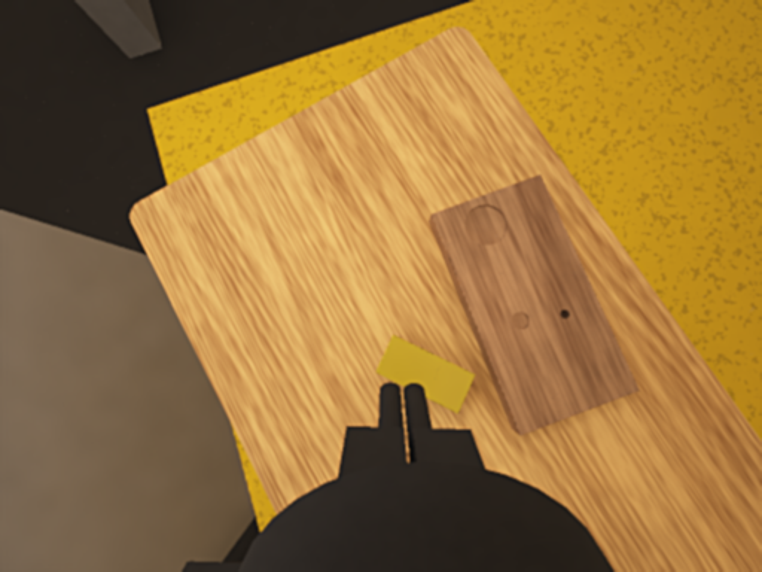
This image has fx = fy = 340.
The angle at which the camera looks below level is 82 degrees.
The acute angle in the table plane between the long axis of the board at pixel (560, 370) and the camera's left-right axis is 70 degrees.
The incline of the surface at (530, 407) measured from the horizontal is 0 degrees.
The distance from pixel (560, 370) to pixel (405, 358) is 5 inches.
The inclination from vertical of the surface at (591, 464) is 90 degrees.
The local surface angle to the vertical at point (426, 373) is 90 degrees.
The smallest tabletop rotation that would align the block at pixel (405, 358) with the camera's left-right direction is 26 degrees.
